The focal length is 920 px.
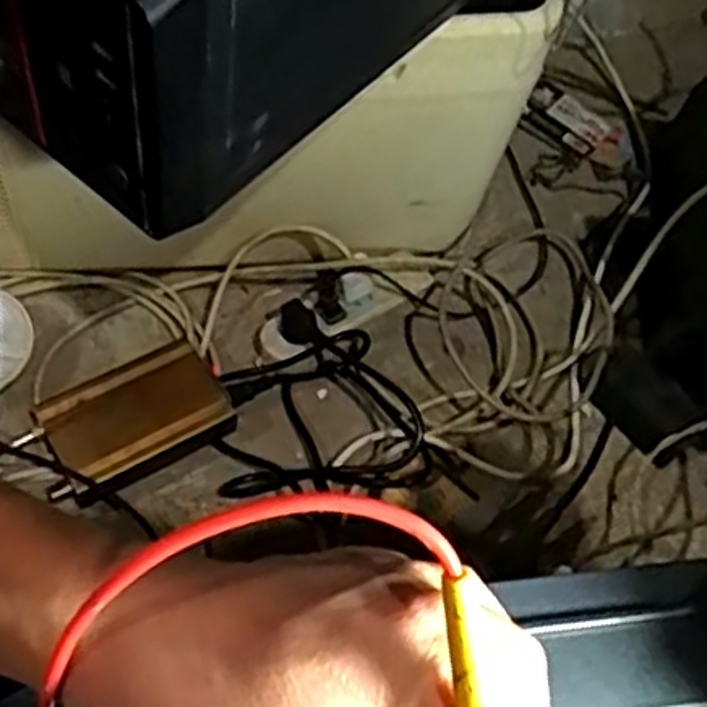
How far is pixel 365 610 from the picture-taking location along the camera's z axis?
0.687ft

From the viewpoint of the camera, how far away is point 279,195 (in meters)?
0.753

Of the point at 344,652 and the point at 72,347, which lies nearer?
the point at 344,652

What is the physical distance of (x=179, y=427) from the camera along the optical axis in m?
0.746

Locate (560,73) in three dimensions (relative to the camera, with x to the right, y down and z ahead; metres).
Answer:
(0.221, -0.301, 1.000)

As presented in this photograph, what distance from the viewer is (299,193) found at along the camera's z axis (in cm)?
75.5

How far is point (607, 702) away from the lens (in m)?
0.282

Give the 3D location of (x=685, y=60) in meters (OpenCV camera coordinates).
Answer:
(0.366, -0.325, 1.044)

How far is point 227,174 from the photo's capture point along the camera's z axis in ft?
1.644

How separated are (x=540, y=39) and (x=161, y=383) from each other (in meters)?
0.391

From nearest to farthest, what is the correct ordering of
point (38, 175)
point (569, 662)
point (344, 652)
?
point (344, 652) < point (569, 662) < point (38, 175)

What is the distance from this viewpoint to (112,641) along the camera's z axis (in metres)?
0.208

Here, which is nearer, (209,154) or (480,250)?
(209,154)

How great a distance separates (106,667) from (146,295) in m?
0.671

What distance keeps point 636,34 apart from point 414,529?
984 millimetres

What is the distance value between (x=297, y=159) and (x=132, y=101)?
12.04 inches

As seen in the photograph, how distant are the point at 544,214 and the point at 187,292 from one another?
0.365 m

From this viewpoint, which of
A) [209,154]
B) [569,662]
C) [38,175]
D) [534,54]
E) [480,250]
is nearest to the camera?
[569,662]

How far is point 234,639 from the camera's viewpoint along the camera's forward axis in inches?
8.10

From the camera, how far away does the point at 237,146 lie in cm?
48.5

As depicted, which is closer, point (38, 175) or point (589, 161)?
point (38, 175)

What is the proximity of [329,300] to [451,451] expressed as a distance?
0.169 m

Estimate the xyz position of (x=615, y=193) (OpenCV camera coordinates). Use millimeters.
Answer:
(265, -163, 958)
